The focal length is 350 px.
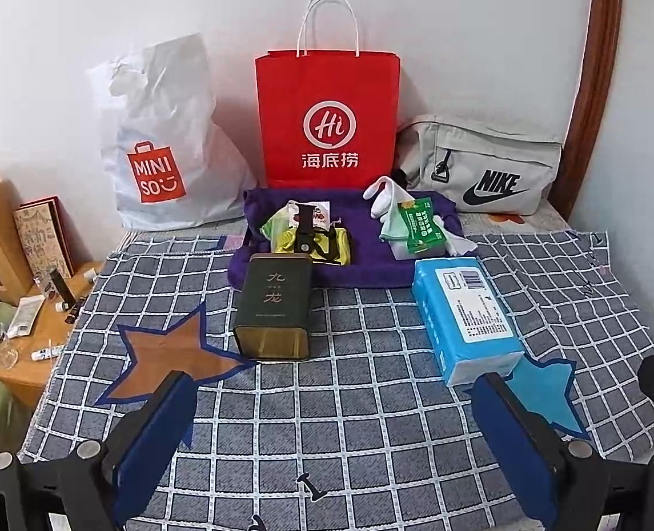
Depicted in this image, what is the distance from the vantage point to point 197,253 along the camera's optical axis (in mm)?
533

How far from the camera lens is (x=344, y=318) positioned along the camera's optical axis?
0.440m

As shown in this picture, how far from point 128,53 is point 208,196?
26.6 cm

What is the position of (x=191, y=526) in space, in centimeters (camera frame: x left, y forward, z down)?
(12.5, 23.6, 23.5)

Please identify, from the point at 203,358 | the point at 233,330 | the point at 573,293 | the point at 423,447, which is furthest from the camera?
the point at 573,293

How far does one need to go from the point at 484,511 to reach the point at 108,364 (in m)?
0.451

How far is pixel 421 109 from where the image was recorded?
0.650 m

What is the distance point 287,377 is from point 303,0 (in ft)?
1.993

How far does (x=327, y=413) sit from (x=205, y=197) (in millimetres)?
381

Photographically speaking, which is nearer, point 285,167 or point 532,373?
point 532,373

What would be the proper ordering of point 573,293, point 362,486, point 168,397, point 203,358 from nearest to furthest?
point 168,397
point 362,486
point 203,358
point 573,293

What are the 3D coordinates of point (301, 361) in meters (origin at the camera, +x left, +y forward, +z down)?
(0.029, 0.392, 0.109)

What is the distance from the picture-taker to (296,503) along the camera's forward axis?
0.871 ft

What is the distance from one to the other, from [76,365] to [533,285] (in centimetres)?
66.5

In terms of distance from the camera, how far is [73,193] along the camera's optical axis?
0.680 m

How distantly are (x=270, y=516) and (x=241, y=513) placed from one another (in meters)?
0.027

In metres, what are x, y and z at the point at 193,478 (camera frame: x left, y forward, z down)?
(0.131, 0.277, 0.204)

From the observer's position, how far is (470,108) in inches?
25.48

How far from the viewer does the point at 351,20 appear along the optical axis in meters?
0.526

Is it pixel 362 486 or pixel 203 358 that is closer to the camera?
pixel 362 486

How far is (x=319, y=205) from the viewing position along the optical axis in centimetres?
55.1

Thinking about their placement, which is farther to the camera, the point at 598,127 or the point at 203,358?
the point at 598,127

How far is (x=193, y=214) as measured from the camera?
55.6cm
